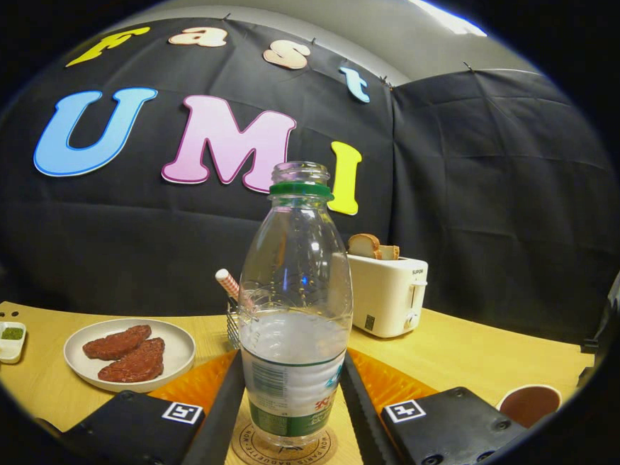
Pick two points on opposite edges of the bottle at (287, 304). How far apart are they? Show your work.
Real size ≈ 5.5 cm
Opposite edges: (239, 304), (351, 304)
Size in pixels = 351 − 239 = 112 px
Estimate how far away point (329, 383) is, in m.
0.11
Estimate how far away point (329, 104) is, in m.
0.67
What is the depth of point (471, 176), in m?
0.74
